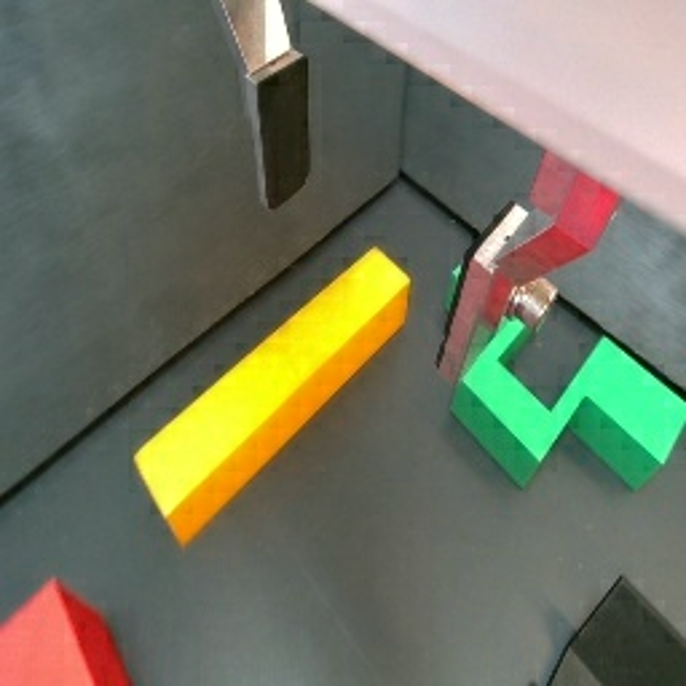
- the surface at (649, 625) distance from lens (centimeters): 20.0
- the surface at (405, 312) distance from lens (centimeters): 34.0
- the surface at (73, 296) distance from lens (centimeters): 27.1
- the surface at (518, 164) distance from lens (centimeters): 35.9
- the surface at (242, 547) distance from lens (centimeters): 25.0
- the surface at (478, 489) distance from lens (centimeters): 26.9
